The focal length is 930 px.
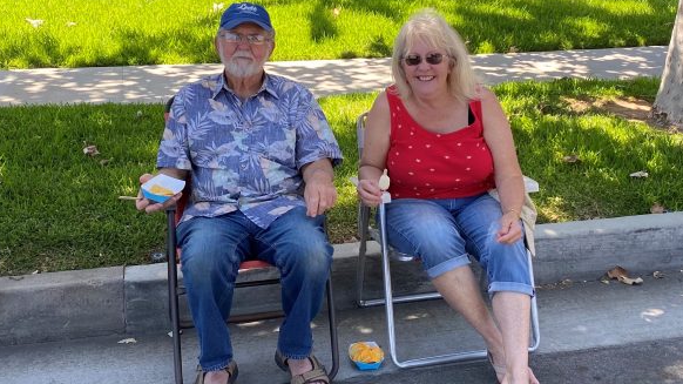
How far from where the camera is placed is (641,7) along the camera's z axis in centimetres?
949

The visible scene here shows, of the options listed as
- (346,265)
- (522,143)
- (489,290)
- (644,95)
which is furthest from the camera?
(644,95)

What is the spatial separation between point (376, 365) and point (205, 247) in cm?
86

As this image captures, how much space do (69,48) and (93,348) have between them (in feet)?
14.1

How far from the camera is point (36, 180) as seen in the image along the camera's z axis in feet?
16.1

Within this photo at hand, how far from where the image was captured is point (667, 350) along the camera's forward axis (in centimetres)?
386

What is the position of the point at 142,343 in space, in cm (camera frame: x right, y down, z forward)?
(-84, 64, 399)

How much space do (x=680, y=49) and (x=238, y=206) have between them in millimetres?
3546

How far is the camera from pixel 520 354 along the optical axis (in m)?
3.34

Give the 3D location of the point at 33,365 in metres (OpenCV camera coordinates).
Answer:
(-1.23, 0.69, 3.79)

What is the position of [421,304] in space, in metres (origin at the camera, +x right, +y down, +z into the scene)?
(0.37, 0.52, 4.32)

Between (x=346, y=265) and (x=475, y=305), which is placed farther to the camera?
(x=346, y=265)

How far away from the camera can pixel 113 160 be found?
205 inches

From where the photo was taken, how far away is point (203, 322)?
3434 millimetres

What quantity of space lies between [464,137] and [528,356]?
2.94ft

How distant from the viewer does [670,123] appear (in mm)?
5996

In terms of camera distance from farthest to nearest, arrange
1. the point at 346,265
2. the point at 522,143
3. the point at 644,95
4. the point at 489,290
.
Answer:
1. the point at 644,95
2. the point at 522,143
3. the point at 346,265
4. the point at 489,290

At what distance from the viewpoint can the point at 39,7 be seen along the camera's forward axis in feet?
28.8

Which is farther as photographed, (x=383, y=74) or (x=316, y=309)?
(x=383, y=74)

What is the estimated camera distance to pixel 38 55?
24.5ft

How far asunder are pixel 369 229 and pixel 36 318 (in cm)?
145

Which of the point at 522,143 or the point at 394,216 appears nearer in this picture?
the point at 394,216

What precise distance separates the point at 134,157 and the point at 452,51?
2.28m
